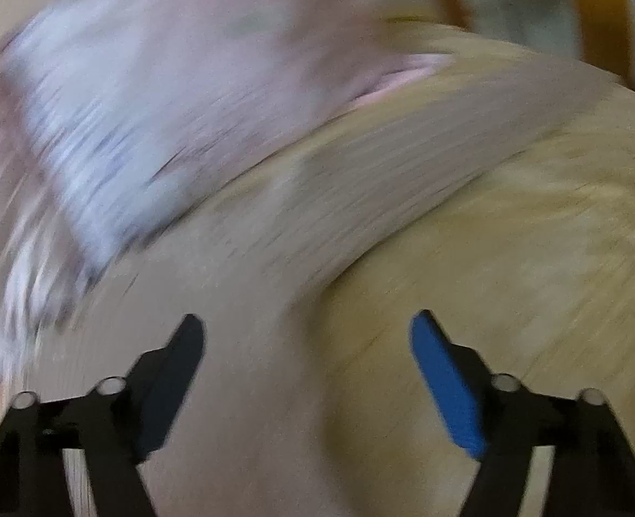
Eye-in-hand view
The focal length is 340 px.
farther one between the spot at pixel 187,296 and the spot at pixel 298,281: The spot at pixel 187,296.
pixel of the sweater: 254,393
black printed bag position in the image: Not in the image.
